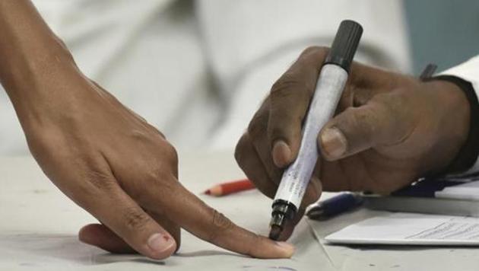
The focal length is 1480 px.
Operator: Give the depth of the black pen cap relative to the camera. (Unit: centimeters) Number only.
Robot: 99.3
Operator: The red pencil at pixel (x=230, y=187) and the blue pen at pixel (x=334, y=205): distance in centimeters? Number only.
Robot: 12.2
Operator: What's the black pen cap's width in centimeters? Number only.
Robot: 1.6
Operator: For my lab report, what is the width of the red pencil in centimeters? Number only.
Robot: 0.8
